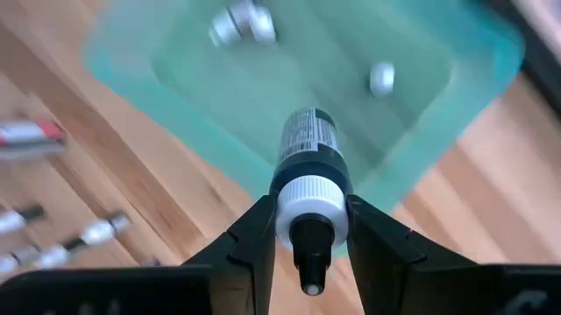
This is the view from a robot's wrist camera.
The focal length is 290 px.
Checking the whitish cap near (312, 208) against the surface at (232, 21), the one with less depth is the whitish cap near (312, 208).
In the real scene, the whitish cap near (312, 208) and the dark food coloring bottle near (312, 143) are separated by 3.7 cm, point to point.
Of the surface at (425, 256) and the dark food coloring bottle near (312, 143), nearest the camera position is the surface at (425, 256).
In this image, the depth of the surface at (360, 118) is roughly 25.6 cm.
